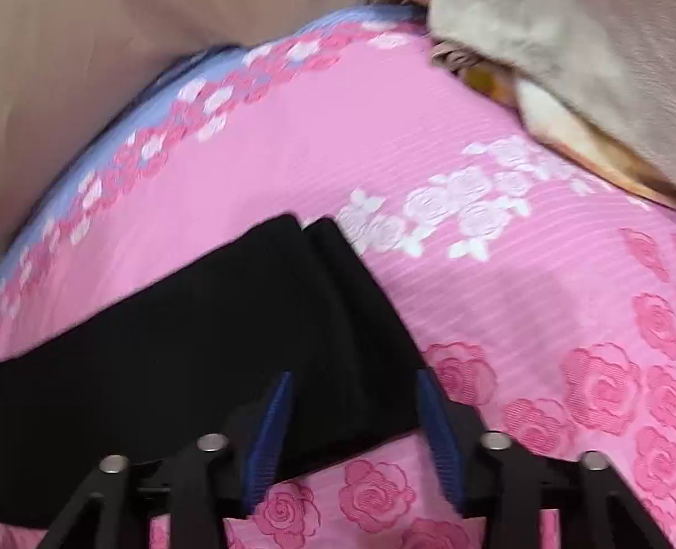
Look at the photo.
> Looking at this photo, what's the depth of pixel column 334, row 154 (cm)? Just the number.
23.3
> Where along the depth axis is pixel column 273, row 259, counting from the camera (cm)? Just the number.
19.5
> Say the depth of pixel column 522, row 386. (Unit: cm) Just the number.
12.2
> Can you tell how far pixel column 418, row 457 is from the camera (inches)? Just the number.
4.9
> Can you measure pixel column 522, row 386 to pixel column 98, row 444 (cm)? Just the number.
25.7
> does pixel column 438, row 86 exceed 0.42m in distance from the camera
No
